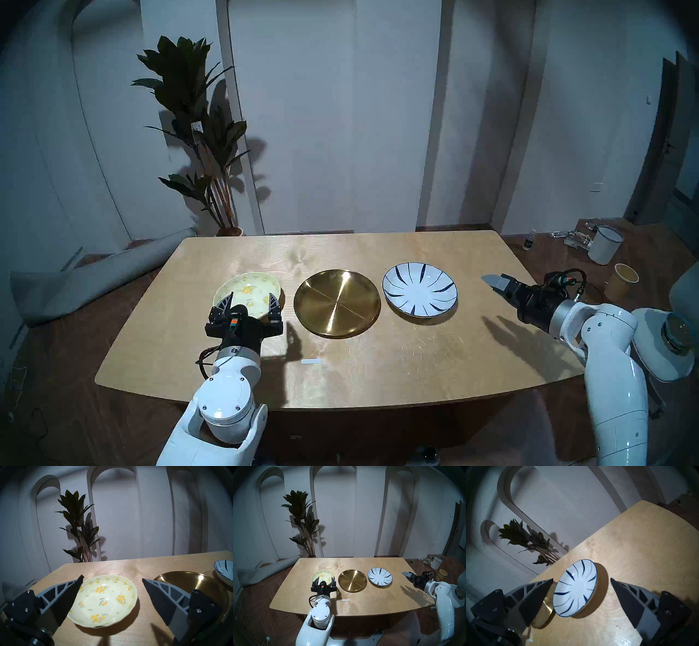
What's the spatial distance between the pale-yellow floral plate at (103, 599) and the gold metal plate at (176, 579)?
0.241 m

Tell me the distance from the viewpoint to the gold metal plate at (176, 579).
0.269 m

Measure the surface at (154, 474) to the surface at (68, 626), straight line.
1.845 m

